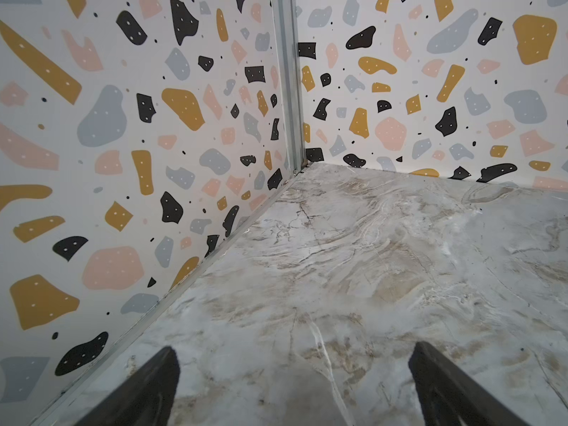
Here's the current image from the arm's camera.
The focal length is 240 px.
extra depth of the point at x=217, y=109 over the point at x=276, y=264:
7.9 centimeters
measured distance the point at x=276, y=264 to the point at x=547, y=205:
38.5 centimeters
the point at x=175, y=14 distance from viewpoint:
30.4 centimeters
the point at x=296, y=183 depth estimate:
46.8 centimeters
